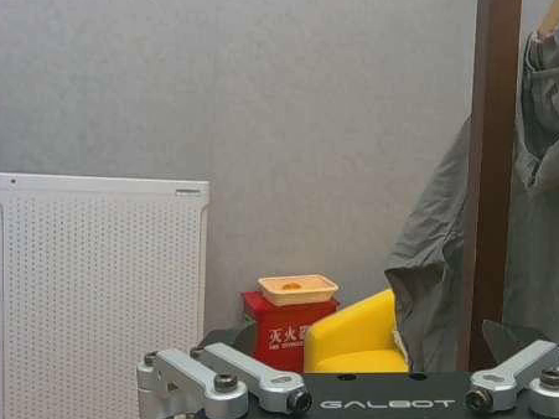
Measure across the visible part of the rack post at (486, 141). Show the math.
True size ~ 4.4 cm
Opposite edges: (471, 140), (512, 143)
Apparent size = sqrt((512 - 471)**2 + (143 - 140)**2) = 41 px
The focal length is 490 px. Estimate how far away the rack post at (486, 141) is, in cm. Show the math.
Distance from the camera = focal length * true size / apparent size = 490 * 4.4 / 41 = 52.6 cm
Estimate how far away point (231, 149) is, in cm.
191.9
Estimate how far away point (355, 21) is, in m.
2.097
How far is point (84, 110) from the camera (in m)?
1.678
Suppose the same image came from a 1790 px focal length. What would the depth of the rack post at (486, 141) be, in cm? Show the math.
Distance from the camera = focal length * true size / apparent size = 1790 * 4.4 / 41 = 192.1 cm
